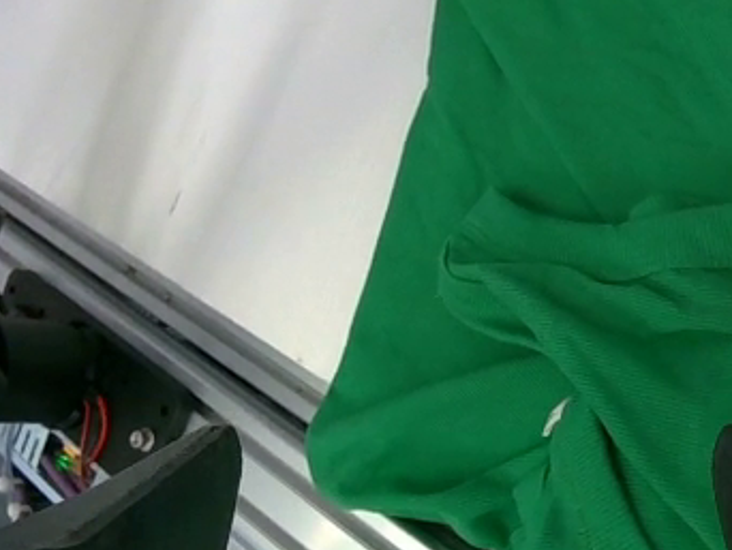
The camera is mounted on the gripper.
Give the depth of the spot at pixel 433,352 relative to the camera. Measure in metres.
Close to 0.375 m.
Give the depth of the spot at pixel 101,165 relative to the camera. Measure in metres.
Close to 0.583 m.
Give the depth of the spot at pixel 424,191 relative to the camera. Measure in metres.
Close to 0.400 m.
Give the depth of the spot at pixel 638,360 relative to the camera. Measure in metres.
Close to 0.274 m.
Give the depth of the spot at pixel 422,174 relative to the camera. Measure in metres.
Close to 0.403 m.
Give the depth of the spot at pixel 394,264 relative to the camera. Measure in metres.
Close to 0.404 m.
